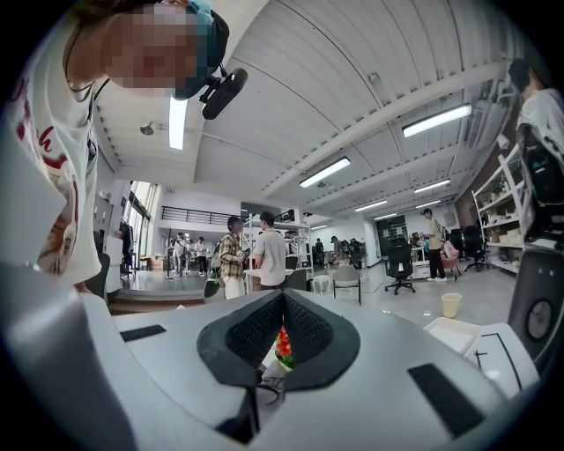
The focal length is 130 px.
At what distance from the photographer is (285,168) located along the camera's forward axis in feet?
9.637

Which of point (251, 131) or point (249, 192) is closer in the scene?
point (251, 131)

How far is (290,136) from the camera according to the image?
6.664ft

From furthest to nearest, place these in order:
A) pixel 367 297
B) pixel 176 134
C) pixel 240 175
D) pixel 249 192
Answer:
1. pixel 249 192
2. pixel 240 175
3. pixel 367 297
4. pixel 176 134

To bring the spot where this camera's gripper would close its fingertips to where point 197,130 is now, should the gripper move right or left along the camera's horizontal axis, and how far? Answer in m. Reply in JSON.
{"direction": "left", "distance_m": 1.210}

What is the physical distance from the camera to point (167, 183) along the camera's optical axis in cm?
260.1

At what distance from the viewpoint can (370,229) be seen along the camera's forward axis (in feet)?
15.558

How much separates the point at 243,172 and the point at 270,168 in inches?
25.70

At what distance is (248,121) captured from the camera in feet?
5.489

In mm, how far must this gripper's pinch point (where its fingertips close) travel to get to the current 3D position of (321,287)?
3405

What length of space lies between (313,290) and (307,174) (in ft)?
9.887

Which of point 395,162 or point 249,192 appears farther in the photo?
point 249,192

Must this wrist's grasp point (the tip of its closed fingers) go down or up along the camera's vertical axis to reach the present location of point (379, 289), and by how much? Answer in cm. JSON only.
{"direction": "down", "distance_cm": 147.4}

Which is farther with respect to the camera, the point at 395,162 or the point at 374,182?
the point at 374,182

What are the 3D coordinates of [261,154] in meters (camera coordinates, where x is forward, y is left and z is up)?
(2.373, 0.439, 1.346)

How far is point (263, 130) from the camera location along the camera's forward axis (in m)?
1.864

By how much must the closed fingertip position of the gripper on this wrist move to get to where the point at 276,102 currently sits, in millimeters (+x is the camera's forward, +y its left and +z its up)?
(1293, 97, 1672)

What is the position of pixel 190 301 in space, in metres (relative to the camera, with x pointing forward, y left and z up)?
(2.127, 1.875, -1.560)

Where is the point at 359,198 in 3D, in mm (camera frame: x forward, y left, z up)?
(4726, -2917, 999)

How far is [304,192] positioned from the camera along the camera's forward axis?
4165 millimetres

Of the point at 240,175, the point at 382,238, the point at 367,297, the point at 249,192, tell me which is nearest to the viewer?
the point at 367,297

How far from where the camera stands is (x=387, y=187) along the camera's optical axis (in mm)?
3803

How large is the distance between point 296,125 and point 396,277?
11.014 feet

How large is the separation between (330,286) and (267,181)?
3.283 meters

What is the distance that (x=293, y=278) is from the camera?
6.294ft

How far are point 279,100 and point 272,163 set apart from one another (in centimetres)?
139.4

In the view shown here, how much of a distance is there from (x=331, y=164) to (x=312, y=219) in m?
3.005
